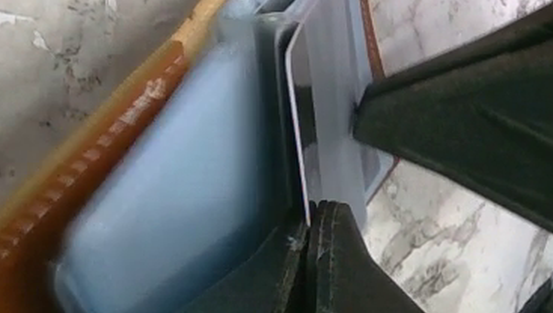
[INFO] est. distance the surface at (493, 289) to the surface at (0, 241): 28.2 centimetres.
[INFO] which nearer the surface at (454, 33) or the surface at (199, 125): The surface at (199, 125).
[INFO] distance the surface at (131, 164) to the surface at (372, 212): 13.0 centimetres.
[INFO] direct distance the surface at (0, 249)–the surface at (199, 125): 4.0 centimetres.
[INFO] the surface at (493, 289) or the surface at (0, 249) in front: The surface at (0, 249).
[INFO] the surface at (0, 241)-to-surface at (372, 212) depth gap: 12.0 centimetres.
